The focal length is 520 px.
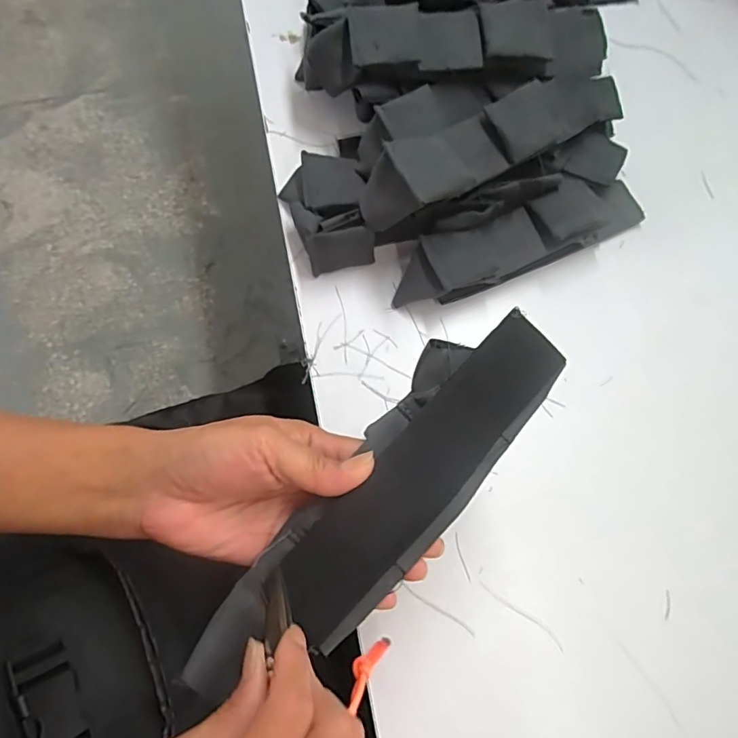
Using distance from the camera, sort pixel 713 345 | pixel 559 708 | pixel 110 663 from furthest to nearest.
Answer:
pixel 713 345 → pixel 559 708 → pixel 110 663

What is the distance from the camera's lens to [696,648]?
34.3 centimetres

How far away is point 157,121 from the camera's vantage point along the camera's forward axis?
58.86 inches

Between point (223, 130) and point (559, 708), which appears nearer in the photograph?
point (559, 708)

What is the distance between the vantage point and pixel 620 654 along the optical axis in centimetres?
33.7

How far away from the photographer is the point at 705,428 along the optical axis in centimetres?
38.3

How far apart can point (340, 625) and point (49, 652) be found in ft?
0.533

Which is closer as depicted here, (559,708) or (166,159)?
(559,708)

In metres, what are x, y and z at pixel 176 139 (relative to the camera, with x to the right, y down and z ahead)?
(-0.545, -0.648, 1.458)

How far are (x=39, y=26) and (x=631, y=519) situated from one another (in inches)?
87.34

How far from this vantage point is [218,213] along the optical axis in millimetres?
1340

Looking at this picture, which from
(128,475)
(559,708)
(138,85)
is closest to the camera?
(128,475)

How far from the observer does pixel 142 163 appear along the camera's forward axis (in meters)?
1.460

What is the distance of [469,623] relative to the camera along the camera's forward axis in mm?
339

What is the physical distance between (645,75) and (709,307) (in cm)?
22.0

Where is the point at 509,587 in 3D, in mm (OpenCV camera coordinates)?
(94, 146, 345)

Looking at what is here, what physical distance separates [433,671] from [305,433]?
0.191m

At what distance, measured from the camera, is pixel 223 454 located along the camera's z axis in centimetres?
22.7

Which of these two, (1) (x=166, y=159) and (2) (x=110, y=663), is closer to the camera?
(2) (x=110, y=663)

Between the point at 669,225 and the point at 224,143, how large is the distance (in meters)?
1.281

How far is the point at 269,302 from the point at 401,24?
95.5 cm

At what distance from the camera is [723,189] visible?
0.441m

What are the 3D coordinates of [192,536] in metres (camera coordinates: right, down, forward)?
(-0.081, 0.077, 0.237)
